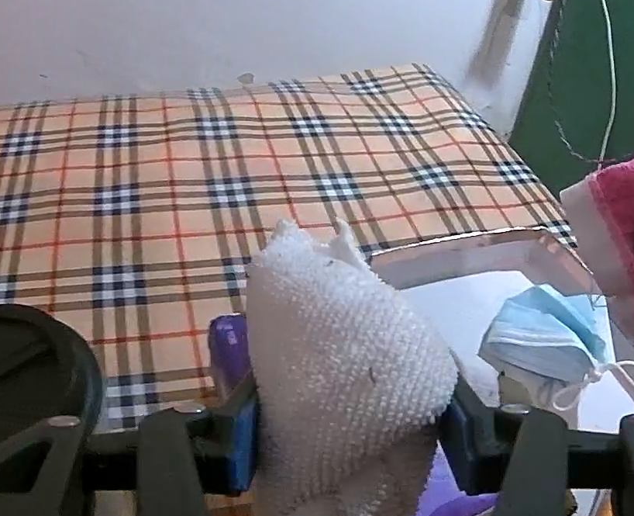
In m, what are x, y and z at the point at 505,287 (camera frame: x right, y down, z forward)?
(0.150, 0.024, 0.445)

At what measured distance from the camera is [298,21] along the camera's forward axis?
3.320 ft

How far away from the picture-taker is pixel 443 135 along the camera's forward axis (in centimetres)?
60.5

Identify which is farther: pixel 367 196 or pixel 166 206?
pixel 367 196

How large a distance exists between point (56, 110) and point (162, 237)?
0.231m

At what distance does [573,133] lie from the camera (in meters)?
1.061

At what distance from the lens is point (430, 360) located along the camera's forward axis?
0.396ft

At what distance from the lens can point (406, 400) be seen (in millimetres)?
114

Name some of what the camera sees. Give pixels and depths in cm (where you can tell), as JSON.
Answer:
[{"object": "pale blue face mask", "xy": [540, 334], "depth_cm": 36.6}, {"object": "clear plastic tray", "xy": [470, 255]}, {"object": "orange plaid bedspread", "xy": [45, 188], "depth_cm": 46.0}, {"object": "bunched white knobbly terry cloth", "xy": [346, 342], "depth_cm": 12.2}]

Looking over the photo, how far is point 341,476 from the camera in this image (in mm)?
113

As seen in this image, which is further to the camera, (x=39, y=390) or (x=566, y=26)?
(x=566, y=26)

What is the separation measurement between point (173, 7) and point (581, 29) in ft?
2.537

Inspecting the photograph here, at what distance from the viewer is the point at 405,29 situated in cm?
107.3

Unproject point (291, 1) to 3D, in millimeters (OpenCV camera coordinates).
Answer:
(-50, -462, 982)

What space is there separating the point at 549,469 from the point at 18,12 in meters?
1.064

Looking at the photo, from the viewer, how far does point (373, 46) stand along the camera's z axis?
3.551 feet

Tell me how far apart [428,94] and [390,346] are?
0.602 m

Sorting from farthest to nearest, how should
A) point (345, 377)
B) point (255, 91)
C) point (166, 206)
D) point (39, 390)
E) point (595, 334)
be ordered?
point (255, 91), point (166, 206), point (595, 334), point (39, 390), point (345, 377)
